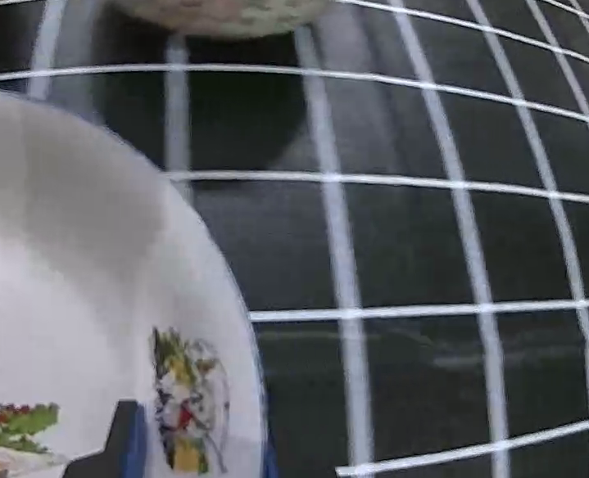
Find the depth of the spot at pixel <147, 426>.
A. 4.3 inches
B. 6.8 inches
A
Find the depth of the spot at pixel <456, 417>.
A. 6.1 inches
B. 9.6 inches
A
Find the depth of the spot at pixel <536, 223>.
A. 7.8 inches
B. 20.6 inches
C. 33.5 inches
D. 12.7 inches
A
